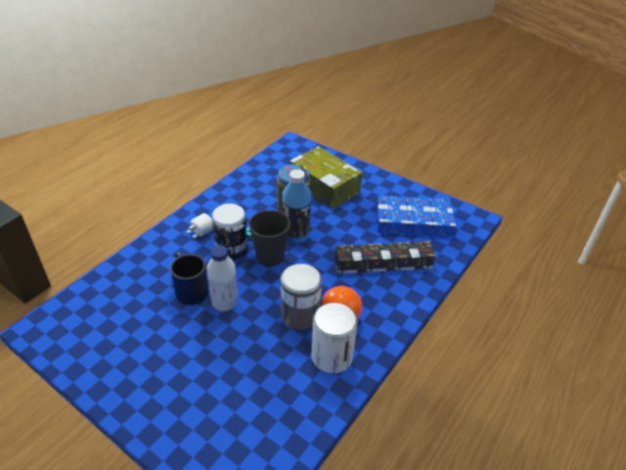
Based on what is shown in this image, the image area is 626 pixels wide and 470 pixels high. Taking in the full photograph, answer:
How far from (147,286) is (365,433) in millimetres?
1047

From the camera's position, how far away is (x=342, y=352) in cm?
94.7

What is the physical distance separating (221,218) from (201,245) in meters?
0.13

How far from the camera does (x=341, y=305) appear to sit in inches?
37.79

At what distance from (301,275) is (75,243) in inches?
71.62

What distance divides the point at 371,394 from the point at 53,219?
84.56 inches

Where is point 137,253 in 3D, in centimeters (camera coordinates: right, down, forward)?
(-38.7, 4.0, 119.6)

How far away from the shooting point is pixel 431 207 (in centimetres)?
128.7

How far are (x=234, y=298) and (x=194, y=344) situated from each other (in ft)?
0.39

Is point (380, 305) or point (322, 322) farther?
point (380, 305)

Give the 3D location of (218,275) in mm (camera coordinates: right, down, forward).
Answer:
(-176, 76, 1019)

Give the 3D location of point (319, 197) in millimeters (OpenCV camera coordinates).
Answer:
(15, -91, 1343)

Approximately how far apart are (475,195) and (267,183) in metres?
1.71

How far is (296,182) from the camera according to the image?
1144mm

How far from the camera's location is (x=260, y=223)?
117.5 centimetres

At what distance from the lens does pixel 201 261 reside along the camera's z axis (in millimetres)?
1090

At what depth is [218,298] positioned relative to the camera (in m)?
1.06

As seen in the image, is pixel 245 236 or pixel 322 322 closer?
pixel 322 322

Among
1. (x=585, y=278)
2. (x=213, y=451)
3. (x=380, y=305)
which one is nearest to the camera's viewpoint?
(x=213, y=451)

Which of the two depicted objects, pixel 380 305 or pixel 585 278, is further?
pixel 585 278

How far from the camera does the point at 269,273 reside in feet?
3.82

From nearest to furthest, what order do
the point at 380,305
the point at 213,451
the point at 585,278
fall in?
the point at 213,451 < the point at 380,305 < the point at 585,278

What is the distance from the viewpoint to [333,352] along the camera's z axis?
3.087 feet
